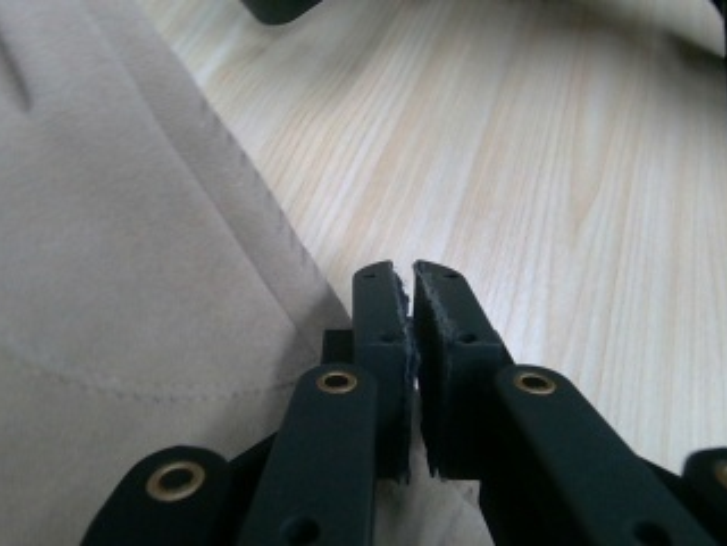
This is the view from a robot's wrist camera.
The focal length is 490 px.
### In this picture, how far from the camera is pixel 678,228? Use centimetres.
17.8 cm

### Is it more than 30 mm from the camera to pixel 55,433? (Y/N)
Y

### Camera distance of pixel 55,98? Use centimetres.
10.6 cm

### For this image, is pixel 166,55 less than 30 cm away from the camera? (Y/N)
Y

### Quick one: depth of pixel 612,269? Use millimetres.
160 mm

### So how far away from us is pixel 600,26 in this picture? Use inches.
8.7 in

